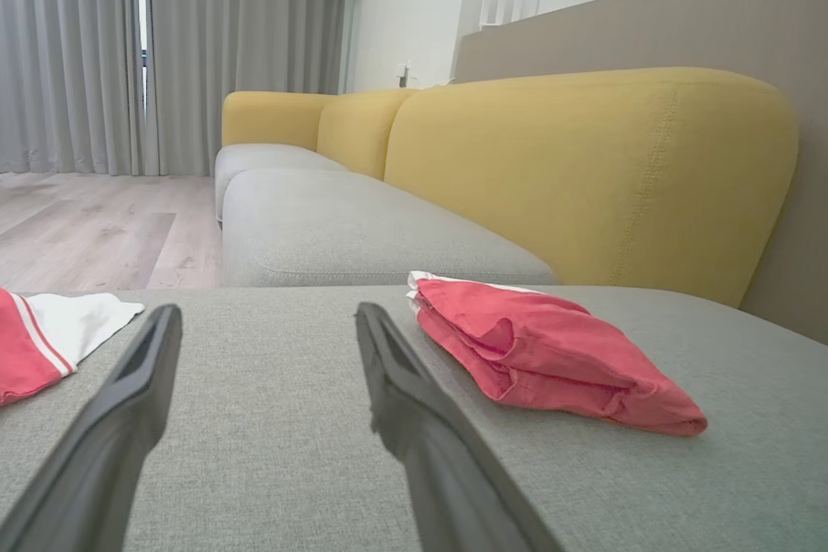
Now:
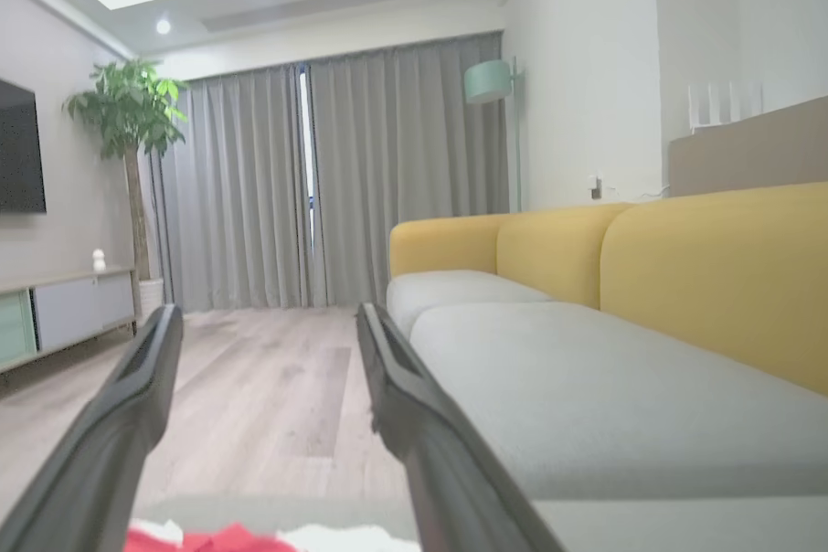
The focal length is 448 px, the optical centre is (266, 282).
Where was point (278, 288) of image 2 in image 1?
[106, 153]
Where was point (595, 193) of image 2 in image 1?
[402, 81]
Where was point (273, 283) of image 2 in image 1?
[101, 148]
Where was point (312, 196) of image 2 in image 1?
[145, 51]
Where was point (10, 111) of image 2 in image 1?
out of view
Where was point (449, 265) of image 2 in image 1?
[275, 139]
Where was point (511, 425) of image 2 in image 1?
[269, 246]
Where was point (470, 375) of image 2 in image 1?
[253, 215]
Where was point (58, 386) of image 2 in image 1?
out of view
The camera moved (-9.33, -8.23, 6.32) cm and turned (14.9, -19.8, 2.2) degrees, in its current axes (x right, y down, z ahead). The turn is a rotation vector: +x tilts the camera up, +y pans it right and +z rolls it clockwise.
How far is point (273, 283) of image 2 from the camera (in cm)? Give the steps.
Same point in image 1: (101, 148)
Lens distortion: small
Corrected for the turn = (101, 148) rotated by (-14.9, 19.8, -2.2) degrees = (264, 277)
Disparity in x = 264 - 273 = -9 px, too small to triangulate
Depth ~ 391.4 cm
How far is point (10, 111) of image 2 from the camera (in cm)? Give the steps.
Same point in image 1: out of view, so can't triangulate
Depth ~ 240.1 cm
